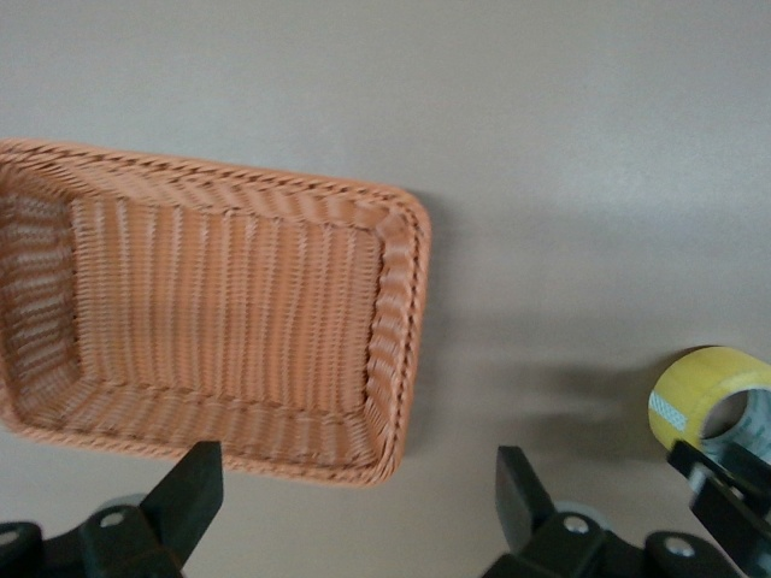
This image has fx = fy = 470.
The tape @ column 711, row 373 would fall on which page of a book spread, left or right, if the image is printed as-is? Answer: right
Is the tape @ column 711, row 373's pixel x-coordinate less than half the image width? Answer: no
